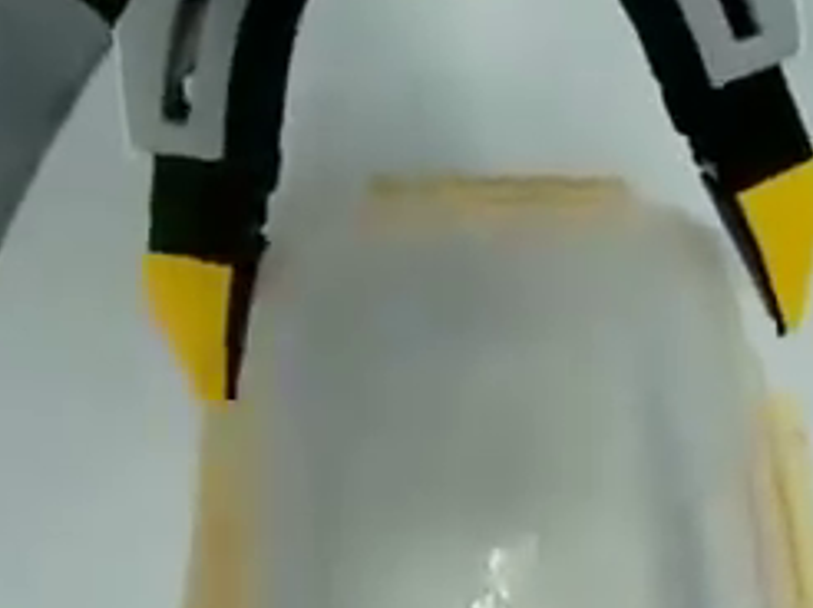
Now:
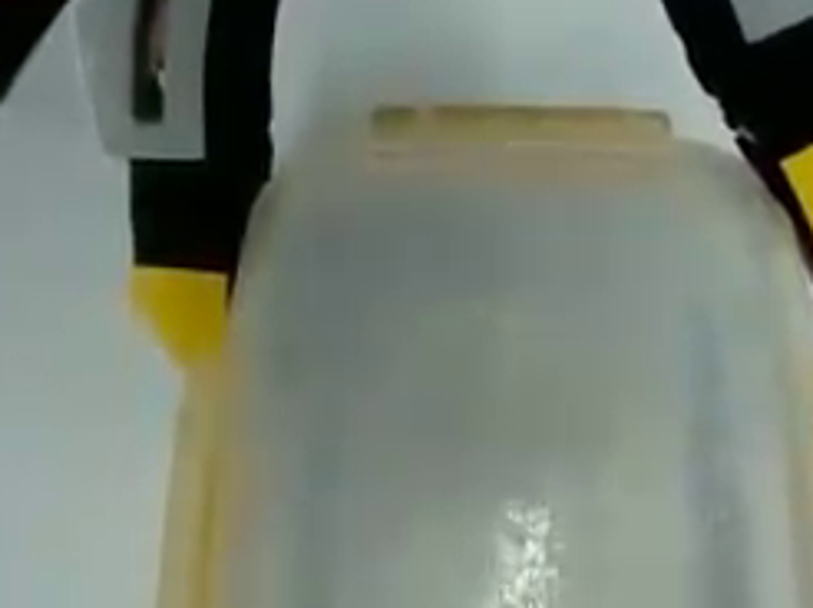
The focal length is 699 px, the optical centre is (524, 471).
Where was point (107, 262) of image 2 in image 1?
hidden
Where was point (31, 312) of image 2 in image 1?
hidden
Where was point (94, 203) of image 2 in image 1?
hidden
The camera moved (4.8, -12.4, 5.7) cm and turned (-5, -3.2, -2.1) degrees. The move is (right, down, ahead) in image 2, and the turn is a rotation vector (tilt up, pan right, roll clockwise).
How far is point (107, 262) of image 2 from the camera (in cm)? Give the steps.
Same point in image 1: hidden, so can't triangulate
Depth by eye ≈ 20.3 cm
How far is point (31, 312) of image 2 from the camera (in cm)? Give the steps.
Same point in image 1: hidden, so can't triangulate
Depth by eye ≈ 19.7 cm
